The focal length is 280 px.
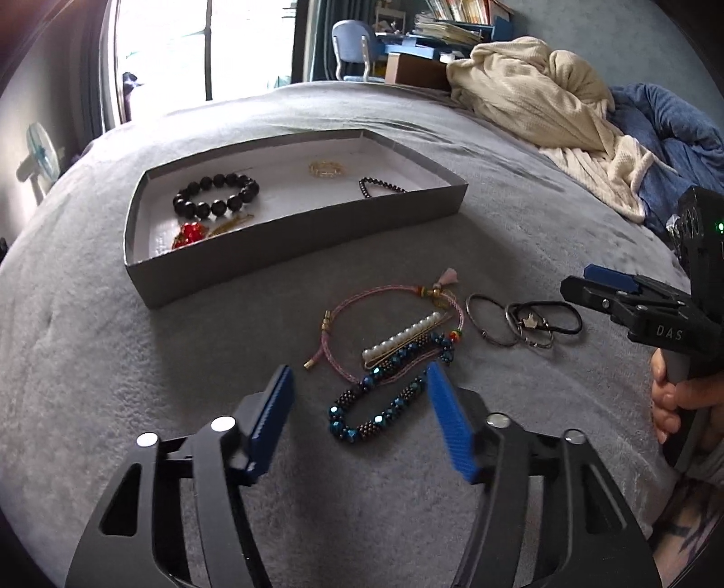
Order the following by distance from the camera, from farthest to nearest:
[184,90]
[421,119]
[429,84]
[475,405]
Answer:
[184,90] > [429,84] > [421,119] > [475,405]

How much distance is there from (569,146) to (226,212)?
1034 mm

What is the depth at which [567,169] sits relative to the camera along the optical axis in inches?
24.26

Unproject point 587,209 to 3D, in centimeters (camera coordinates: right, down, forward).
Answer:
(46.7, -18.7, 41.6)

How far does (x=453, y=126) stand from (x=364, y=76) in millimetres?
788

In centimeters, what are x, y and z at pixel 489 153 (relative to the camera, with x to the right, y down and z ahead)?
(26.9, -30.8, 48.8)

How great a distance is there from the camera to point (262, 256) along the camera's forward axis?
0.168m

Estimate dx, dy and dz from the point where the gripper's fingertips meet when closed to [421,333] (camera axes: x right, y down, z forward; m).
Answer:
(0.033, -0.015, 0.023)

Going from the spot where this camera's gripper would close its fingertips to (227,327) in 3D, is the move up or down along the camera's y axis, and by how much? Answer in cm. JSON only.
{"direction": "up", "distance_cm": 1.9}

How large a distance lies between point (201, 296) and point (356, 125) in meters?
0.460

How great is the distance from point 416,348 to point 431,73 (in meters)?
1.348

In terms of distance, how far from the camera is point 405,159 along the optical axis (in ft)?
0.998

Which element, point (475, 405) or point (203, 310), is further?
point (203, 310)

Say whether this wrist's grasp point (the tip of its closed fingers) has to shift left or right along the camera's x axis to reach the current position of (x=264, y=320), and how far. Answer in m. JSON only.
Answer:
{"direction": "left", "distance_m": 0.054}

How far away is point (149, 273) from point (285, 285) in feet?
0.282

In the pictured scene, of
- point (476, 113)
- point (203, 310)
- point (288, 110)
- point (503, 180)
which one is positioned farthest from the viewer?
point (476, 113)

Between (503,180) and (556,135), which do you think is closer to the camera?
(503,180)

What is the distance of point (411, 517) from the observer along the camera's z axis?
0.273 feet

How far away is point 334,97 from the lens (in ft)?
2.309

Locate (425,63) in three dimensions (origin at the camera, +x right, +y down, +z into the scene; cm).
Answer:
(28.2, -105.7, 89.3)

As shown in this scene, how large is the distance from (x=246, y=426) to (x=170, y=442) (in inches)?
1.10

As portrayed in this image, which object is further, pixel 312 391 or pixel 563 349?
pixel 563 349

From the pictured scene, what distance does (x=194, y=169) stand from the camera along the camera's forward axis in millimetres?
247

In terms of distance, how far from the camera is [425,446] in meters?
0.110

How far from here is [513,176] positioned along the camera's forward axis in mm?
407

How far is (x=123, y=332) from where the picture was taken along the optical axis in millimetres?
126

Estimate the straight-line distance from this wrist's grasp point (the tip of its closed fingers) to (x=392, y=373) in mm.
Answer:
16
